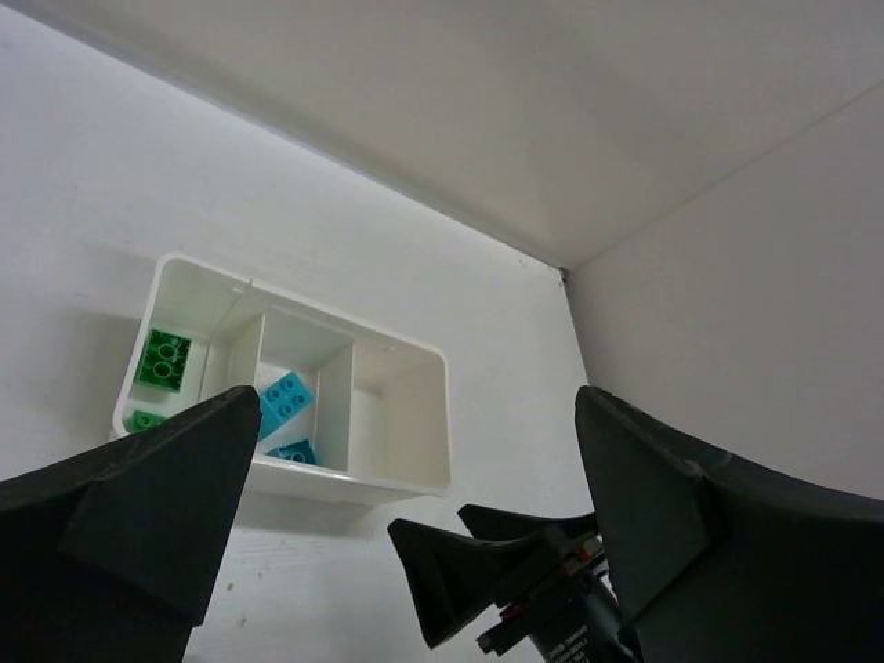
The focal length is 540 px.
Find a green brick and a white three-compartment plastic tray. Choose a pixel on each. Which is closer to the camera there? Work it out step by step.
Green brick: pixel (163, 355), depth ≈ 42.3 cm
White three-compartment plastic tray: pixel (376, 420), depth ≈ 55.3 cm
Compare the depths: 42.3 < 55.3
Closer to the camera: green brick
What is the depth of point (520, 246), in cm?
89.6
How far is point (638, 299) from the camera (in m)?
0.891
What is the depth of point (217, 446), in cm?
11.9
